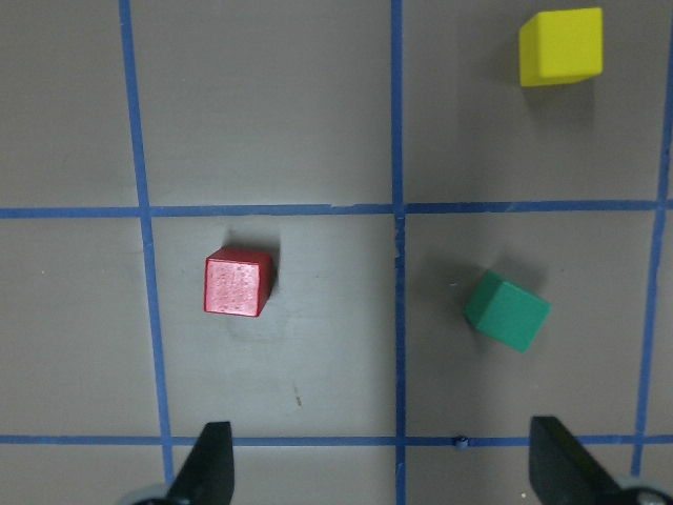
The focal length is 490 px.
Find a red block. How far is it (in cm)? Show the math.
Location: (239, 274)
Edge pixels: (205, 278), (271, 285)
Span in pixels = sqrt((271 - 205)**2 + (285 - 278)**2) = 66 px
Actual span ~ 6.1 cm
Distance from the camera = focal length * actual span / span in pixels = 490 * 6.1 / 66 = 45.3 cm
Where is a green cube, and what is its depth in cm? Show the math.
Location: (503, 310)
Edge pixels: (474, 294), (538, 330)
Span in pixels = sqrt((538 - 474)**2 + (330 - 294)**2) = 73 px
Actual span ~ 6.3 cm
Distance from the camera = focal length * actual span / span in pixels = 490 * 6.3 / 73 = 42.3 cm
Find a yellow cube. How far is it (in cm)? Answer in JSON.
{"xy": [559, 41], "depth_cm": 38.4}
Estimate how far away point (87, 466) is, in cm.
52.8
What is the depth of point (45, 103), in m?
0.438
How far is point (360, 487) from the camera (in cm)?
52.8
